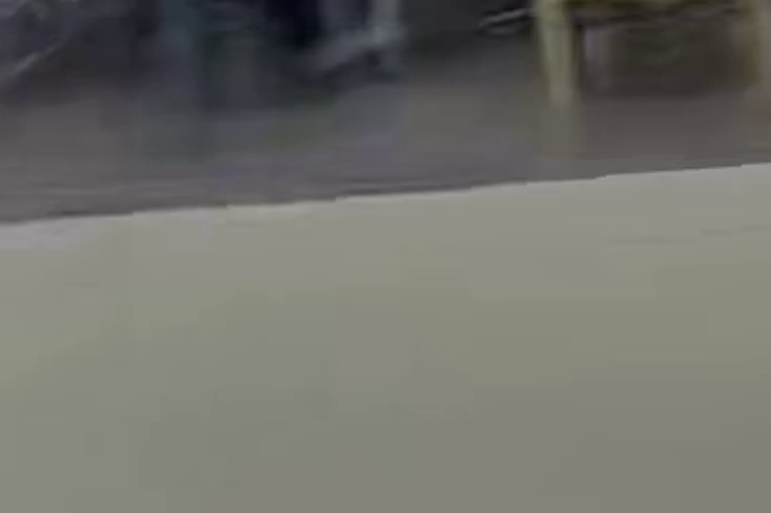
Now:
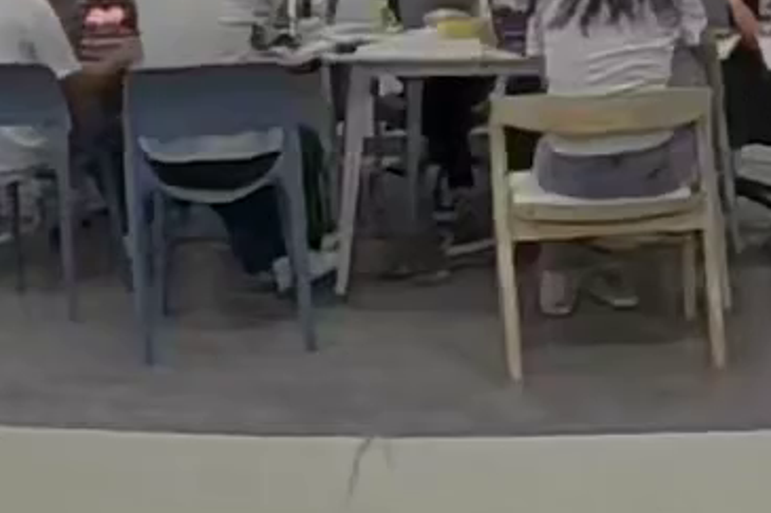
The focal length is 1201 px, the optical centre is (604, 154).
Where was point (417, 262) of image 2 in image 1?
[463, 35]
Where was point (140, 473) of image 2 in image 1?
[194, 241]
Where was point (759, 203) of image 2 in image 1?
out of view
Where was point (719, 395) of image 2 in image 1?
out of view
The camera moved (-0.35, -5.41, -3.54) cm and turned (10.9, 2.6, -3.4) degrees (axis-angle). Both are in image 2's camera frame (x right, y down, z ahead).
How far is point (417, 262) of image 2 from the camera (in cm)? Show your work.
In image 1: (463, 35)
Lens distortion: small
With the camera's turn undone = (463, 35) rotated by (-10.9, -2.6, 3.4) degrees = (408, 254)
Disparity in x = 408 - 417 = -9 px, too small to triangulate
Depth by eye: about 408.9 cm
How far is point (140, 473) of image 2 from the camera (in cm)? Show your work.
In image 1: (194, 241)
Lens distortion: too large to triangulate
Depth by eye: about 127.8 cm
